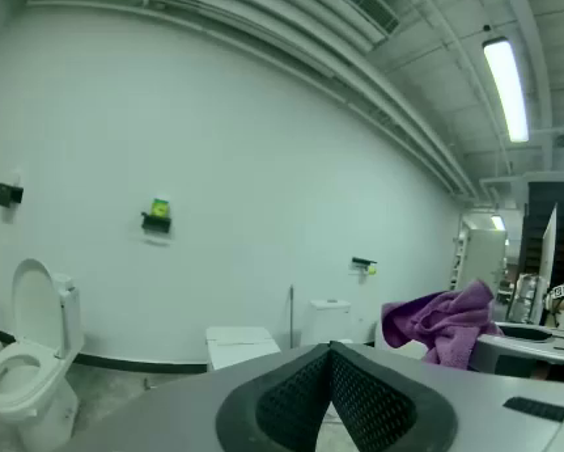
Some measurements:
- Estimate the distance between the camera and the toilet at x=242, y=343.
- ~106 cm
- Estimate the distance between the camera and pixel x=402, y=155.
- ~212 cm
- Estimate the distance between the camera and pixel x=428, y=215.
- ~247 cm
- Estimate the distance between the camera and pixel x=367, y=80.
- ~138 cm
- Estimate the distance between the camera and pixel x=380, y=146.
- ~195 cm
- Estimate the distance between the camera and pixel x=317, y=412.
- ~7 cm
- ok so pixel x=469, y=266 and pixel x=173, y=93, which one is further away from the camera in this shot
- pixel x=469, y=266
